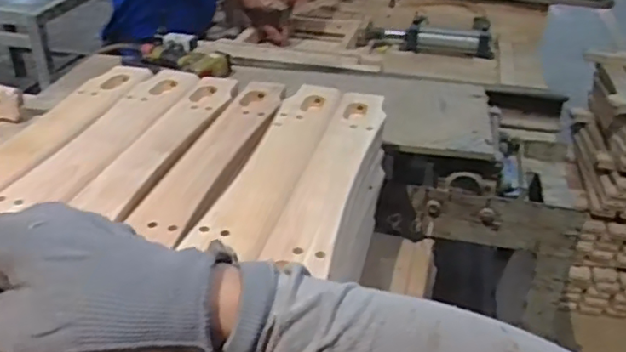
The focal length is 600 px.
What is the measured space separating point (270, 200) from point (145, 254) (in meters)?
0.383

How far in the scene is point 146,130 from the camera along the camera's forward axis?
76.6 centimetres

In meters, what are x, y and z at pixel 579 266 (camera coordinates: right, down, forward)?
(0.756, 0.257, 1.697)

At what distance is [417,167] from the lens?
120.2 centimetres

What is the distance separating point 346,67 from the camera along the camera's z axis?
1378 mm

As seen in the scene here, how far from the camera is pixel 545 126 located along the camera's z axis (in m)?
1.280

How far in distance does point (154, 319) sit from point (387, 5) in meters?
1.680

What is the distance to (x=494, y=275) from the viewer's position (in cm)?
193.2

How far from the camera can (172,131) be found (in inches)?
30.23

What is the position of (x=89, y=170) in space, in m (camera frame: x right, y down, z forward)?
(-0.258, -0.006, 0.691)

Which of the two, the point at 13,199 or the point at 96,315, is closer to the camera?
the point at 96,315

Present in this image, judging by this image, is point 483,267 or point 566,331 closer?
point 566,331

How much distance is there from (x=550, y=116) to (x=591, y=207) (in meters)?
0.560

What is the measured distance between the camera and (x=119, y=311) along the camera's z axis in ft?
0.787

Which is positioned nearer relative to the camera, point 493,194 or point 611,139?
point 493,194

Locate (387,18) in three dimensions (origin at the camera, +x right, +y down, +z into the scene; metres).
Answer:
(0.227, -0.485, 1.842)

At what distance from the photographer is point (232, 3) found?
1.819 metres

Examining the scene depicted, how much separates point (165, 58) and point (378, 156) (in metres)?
0.578

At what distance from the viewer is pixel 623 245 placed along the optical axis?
5.423 feet

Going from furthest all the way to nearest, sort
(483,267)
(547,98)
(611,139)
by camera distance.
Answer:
(483,267) → (611,139) → (547,98)

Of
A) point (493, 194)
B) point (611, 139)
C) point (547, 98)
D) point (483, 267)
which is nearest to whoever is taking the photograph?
point (493, 194)

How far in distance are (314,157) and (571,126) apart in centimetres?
149.2

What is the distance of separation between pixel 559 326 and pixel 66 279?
1675 millimetres
